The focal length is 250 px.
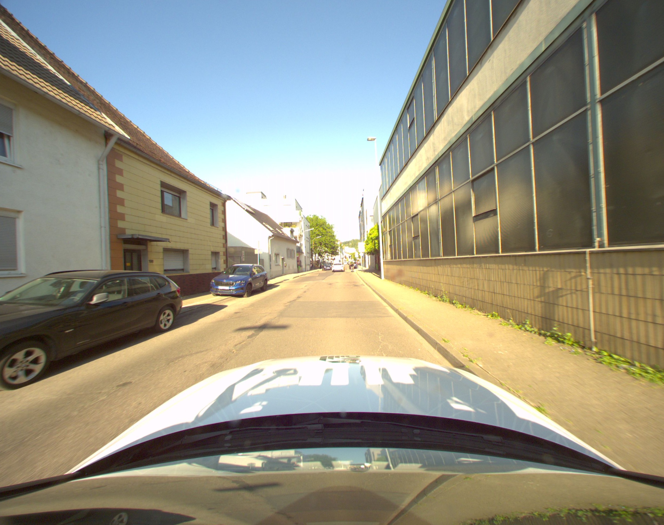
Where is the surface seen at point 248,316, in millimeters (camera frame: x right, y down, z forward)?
(-2773, 1730, 7785)

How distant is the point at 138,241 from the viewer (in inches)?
352

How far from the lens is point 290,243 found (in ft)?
114

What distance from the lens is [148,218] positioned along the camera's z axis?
408 inches

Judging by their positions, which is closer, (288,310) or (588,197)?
(588,197)

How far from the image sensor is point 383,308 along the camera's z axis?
326 inches

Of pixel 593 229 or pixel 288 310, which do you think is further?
pixel 288 310

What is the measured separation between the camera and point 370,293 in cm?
1218

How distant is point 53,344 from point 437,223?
374 inches

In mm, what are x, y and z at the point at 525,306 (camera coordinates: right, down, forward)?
(3468, 825, 4577)

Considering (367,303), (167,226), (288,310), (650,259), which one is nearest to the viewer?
(650,259)

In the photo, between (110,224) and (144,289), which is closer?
(144,289)

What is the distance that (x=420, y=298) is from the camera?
902 cm

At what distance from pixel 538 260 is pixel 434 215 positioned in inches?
190

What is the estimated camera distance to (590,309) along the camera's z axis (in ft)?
11.1

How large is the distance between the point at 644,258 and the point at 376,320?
4784 millimetres

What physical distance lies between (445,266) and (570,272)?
4237 millimetres

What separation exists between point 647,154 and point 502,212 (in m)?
2.50

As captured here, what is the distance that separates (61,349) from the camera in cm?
404

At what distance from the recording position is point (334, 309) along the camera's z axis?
26.8 feet

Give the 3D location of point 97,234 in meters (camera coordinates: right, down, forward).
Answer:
(-7.95, -0.88, 8.25)

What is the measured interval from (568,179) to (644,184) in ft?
3.27

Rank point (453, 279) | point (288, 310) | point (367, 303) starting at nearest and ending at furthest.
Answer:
point (453, 279), point (288, 310), point (367, 303)
